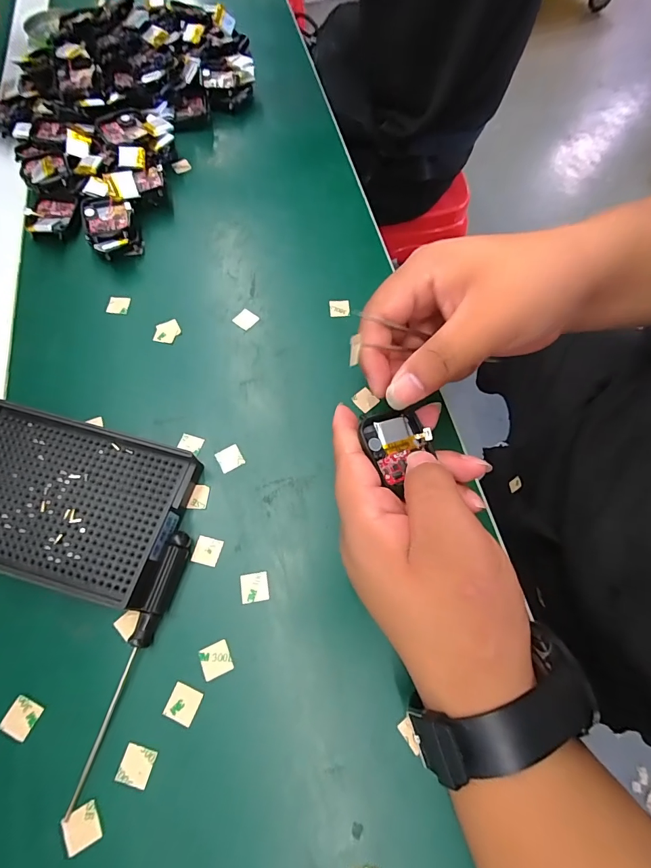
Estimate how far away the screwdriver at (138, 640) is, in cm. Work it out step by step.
Edge pixels: (191, 539), (63, 817)
Actual size across the view ≈ 16.0 cm
Size in the image = √((191 - 63)² + (817 - 539)²) = 306 px
Focal length ≈ 390 px
Depth = focal length × actual size / size in the image = 390 × 16.0 / 306 = 20.4 cm
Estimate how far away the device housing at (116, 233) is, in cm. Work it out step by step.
Edge pixels: (83, 229), (139, 229)
Actual size across the view ≈ 4.6 cm
Size in the image = 139 - 83 = 56 px
Depth = focal length × actual size / size in the image = 390 × 4.6 / 56 = 32.0 cm
